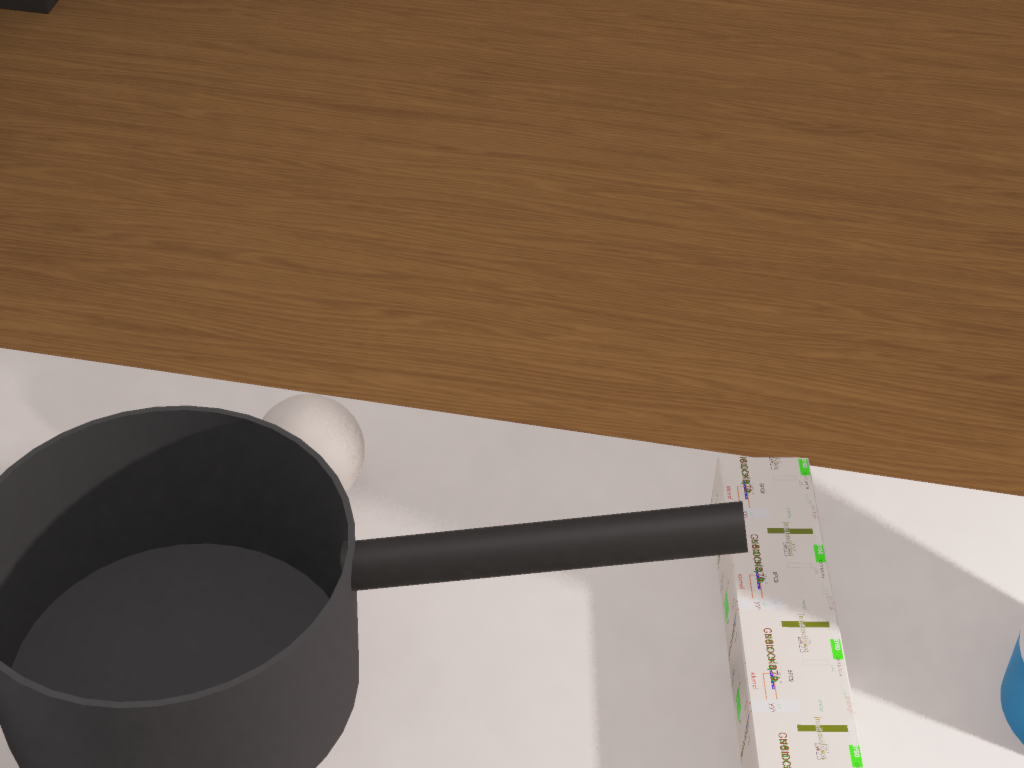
camera-to-pot at [227, 583] distance - 81.4 centimeters
camera-to-point [13, 676] distance - 66.1 centimeters
camera-to-point [130, 339] distance - 202.6 centimeters
camera-to-point [712, 226] distance - 220.8 centimeters
camera-to-point [773, 638] distance - 75.2 centimeters
